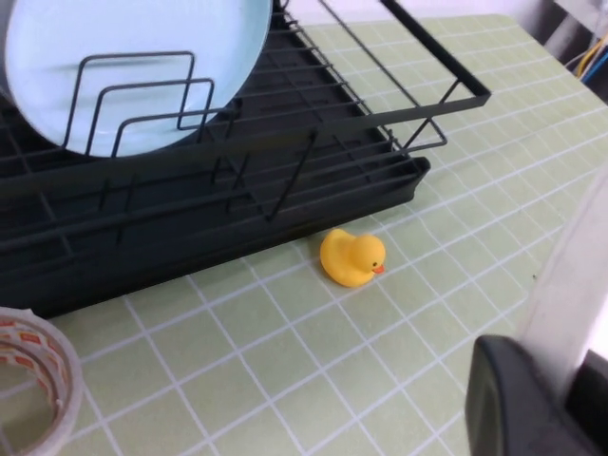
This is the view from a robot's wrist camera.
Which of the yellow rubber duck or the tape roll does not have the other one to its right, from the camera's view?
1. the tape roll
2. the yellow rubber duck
2
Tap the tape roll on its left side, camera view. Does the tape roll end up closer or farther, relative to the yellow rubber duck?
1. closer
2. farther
1
